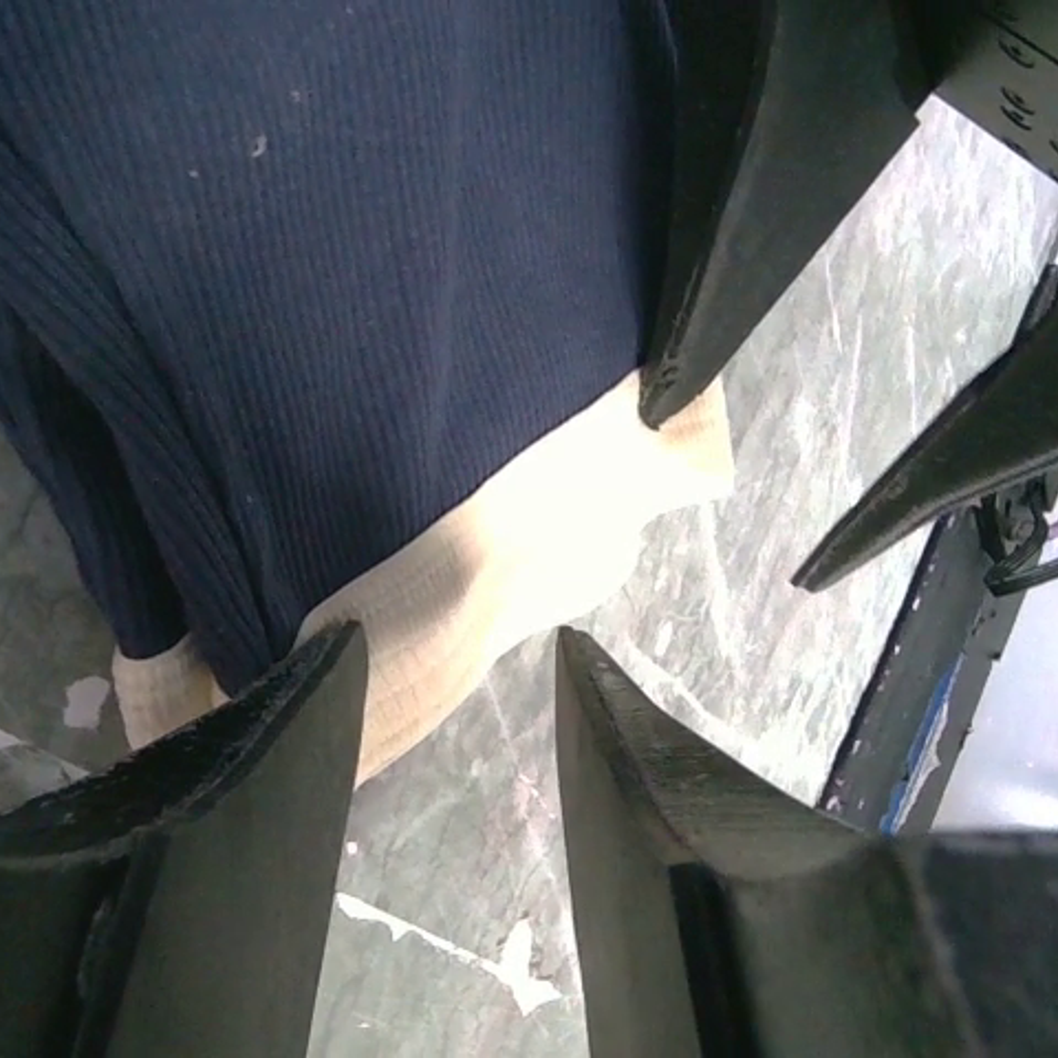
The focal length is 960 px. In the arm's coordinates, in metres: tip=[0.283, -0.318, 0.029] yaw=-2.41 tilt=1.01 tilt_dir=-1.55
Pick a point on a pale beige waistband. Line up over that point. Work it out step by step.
Pale beige waistband: at (530, 552)
Where the gripper would land: (405, 631)
Gap right in the picture ~ 0.029 m
Gap up in the picture ~ 0.010 m
Picture right, in the arm's axes = (cos(yaw), sin(yaw)) = (cos(-2.41), sin(-2.41)) = (-0.744, -0.668)
Picture up, in the arm's axes = (-sin(yaw), cos(yaw)) = (0.668, -0.744)
Move = gap right * picture right + gap up * picture up = 0.029 * (-0.744, -0.668) + 0.010 * (0.668, -0.744) = (-0.015, -0.027) m
Goal = tip + move = (0.283, -0.318) + (-0.015, -0.027) = (0.268, -0.345) m
Length of the move = sqrt((-0.015)**2 + (-0.027)**2) = 0.031 m
Lined up before moving (within 0.02 m)? 0.031 >= 0.02, so no
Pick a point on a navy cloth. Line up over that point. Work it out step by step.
Navy cloth: at (283, 214)
Where the gripper would land: (405, 631)
Gap right in the picture ~ -0.023 m
Gap up in the picture ~ 0.063 m
Picture right, in the arm's axes = (cos(yaw), sin(yaw)) = (cos(-2.41), sin(-2.41)) = (-0.744, -0.668)
Picture up, in the arm's axes = (-sin(yaw), cos(yaw)) = (0.668, -0.744)
Move = gap right * picture right + gap up * picture up = -0.023 * (-0.744, -0.668) + 0.063 * (0.668, -0.744) = (0.059, -0.032) m
Goal = tip + move = (0.283, -0.318) + (0.059, -0.032) = (0.342, -0.350) m
Length of the move = sqrt(0.059**2 + (-0.032)**2) = 0.067 m
Lined up before moving (within 0.02 m)? 0.067 >= 0.02, so no
